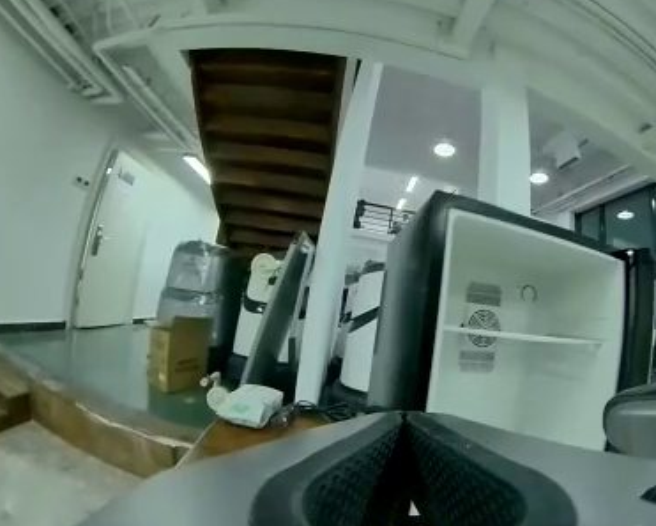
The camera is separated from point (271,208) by 11.0 feet.
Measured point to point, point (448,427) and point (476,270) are 1.8 feet apart.
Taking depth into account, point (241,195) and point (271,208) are 1.4 feet apart.
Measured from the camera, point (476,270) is 1.8 feet away.
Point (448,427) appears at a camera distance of 0.3 feet.
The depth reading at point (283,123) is 9.0 feet.
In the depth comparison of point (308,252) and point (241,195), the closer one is point (308,252).
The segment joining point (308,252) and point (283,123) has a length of 6.1 feet.
